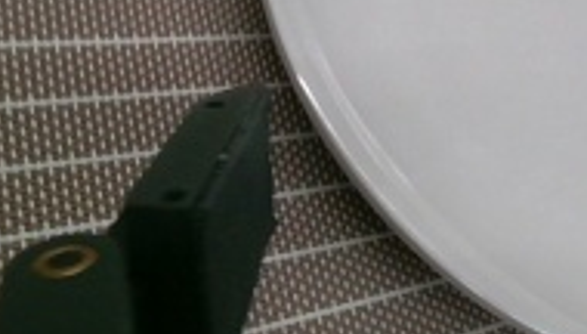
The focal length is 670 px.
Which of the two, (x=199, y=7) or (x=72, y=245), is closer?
(x=72, y=245)

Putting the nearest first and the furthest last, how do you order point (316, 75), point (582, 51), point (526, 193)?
point (316, 75)
point (526, 193)
point (582, 51)

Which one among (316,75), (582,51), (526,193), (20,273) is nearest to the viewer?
(20,273)

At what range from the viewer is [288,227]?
144 millimetres

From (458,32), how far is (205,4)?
6.8cm

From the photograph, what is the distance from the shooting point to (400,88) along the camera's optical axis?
0.160 metres

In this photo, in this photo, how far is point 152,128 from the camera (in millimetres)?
141

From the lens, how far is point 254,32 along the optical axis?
0.517ft

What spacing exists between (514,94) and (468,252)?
5.9 cm

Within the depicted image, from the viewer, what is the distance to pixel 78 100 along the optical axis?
13.8 centimetres

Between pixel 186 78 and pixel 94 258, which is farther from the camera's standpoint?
pixel 186 78

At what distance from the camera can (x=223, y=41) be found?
6.06 inches

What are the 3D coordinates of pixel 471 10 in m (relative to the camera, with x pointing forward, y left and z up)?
(0.181, -0.050, 0.044)

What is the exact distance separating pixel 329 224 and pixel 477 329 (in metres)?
0.041

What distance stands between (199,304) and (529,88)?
0.133m

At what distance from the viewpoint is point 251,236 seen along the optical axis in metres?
0.088

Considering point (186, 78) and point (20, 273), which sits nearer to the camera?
point (20, 273)

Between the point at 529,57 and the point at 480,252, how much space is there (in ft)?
0.221

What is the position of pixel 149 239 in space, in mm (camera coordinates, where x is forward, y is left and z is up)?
(72, 14, -7)

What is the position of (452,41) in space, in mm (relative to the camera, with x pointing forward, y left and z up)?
(174, -43, 33)

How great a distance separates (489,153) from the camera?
16.3cm

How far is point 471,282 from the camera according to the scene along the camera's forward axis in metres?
0.133
